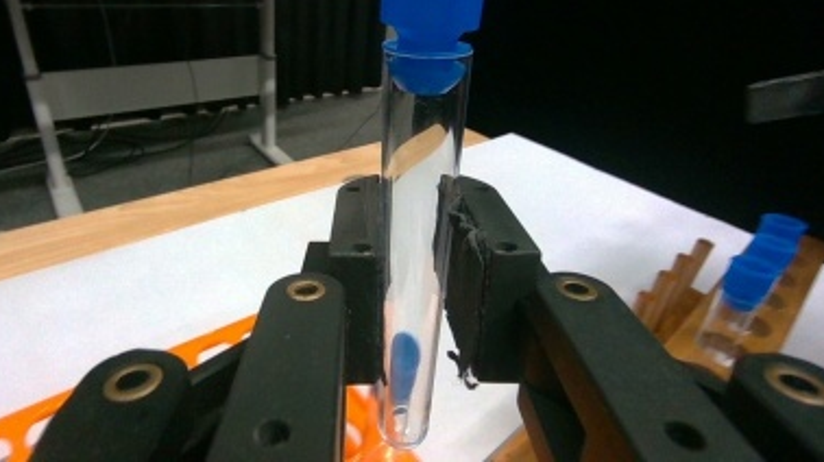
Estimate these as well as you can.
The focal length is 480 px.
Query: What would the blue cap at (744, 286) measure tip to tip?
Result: 0.022 m.
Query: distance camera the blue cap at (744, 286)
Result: 0.189 m.
